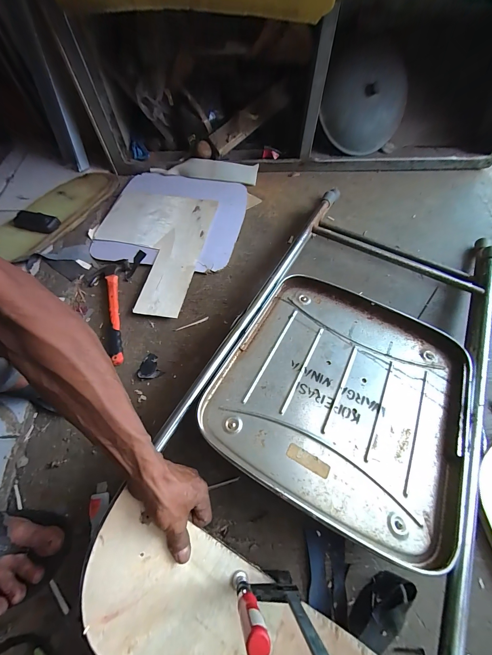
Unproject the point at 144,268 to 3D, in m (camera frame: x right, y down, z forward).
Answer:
(-0.251, -0.145, 0.653)

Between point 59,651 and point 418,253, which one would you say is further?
point 418,253

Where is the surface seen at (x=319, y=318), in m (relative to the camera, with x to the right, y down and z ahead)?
(0.146, -0.019, 0.523)

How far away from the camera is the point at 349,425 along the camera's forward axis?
16.24 inches

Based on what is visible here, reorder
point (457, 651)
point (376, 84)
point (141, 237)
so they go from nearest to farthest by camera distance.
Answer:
point (457, 651) < point (141, 237) < point (376, 84)

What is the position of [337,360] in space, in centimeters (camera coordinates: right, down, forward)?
(16.3, 6.0, 47.4)

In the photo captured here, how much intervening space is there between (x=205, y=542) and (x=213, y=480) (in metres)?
0.086

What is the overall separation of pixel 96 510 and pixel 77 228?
25.50 inches

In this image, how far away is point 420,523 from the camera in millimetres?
348

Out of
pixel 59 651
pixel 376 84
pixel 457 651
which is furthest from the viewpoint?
pixel 376 84

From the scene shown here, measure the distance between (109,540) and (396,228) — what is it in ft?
2.914

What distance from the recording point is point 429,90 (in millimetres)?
799

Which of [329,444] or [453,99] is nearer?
[329,444]

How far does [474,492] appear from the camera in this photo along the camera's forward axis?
35.9cm

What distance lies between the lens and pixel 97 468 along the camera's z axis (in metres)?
0.446

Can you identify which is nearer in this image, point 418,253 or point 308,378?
point 308,378

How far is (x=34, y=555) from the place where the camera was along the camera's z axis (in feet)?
1.241

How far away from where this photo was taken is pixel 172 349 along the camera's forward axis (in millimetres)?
551

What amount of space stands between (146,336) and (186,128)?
2.103ft

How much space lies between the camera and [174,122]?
2.513ft

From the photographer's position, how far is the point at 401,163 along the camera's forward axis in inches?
33.90

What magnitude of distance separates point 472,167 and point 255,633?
125.4 cm

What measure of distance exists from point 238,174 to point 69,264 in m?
0.536
